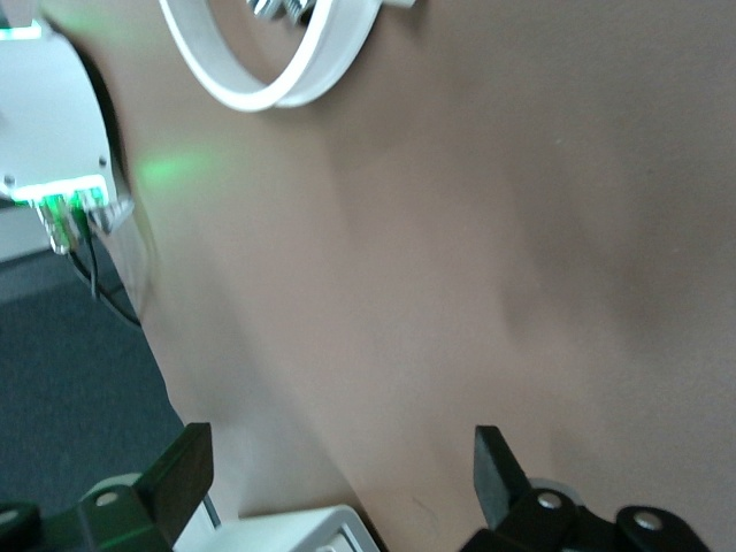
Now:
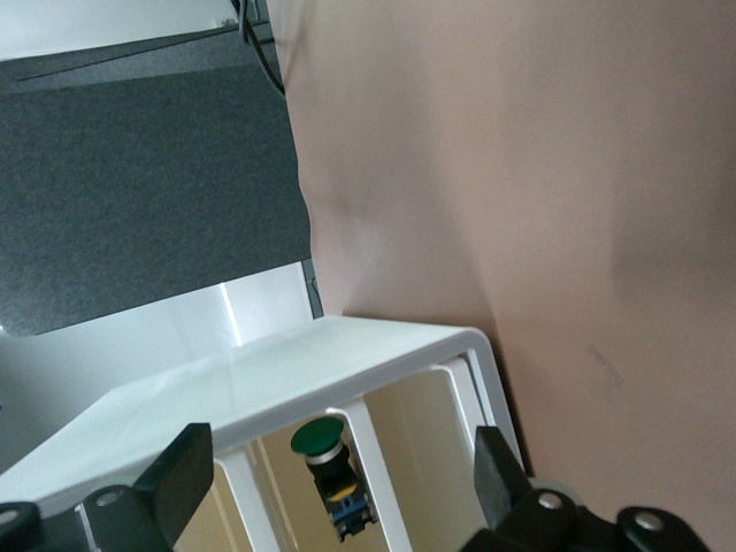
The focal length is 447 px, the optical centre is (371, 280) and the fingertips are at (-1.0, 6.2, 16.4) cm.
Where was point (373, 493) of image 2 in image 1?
out of view
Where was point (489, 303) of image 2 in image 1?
[347, 480]
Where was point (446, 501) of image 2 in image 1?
out of view
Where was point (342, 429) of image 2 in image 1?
out of view
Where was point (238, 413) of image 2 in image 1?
out of view
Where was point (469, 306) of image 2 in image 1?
[336, 485]
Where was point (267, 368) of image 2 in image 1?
out of view
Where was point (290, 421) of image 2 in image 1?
out of view
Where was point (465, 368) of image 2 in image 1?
[344, 542]
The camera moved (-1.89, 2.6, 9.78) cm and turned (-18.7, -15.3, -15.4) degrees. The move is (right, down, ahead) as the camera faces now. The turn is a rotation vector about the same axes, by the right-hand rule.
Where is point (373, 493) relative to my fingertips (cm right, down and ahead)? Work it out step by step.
In image 1: out of view, so can't triangulate
Depth by eye ~ 24.3 cm
Right of the camera = (x - centre x) * depth / focal length = (373 - 371) * 24.3 / 447 = 0.1 cm
Down from the camera = (y - centre y) * depth / focal length = (493 - 280) * 24.3 / 447 = 11.6 cm
Offset = (right, down, depth) - fingertips = (0.1, 11.6, 24.3) - (-1.0, 6.2, 16.4) = (1.1, 5.4, 7.9) cm
Would closing now pinch that exact spot? no
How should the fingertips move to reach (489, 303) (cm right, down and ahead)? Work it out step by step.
In image 1: (347, 480)
Lens distortion: small
Without the rotation = (347, 480) rotated by (18.7, 15.3, 15.4) degrees = (434, 327)
Disparity in x = 434 - 489 = -55 px
Pixels from centre = 434 - 371 = 63 px
Depth = (focal length * move right - pixels from centre * move ahead) / disparity = (447 * (-1.89) - 63 * 9.78) / (-55) = (-844.83 - 616.14) / (-55) = -1460.97 / (-55) = 26.6 cm
Right of the camera = (x - centre x) * depth / focal length = (489 - 371) * 26.6 / 447 = 7.0 cm
Down from the camera = (y - centre y) * depth / focal length = (303 - 280) * 26.6 / 447 = 1.4 cm
Offset = (right, down, depth) - fingertips = (7.0, 1.4, 26.6) - (-1.0, 6.2, 16.4) = (8.0, -4.8, 10.2) cm
Would closing now pinch that exact spot? no
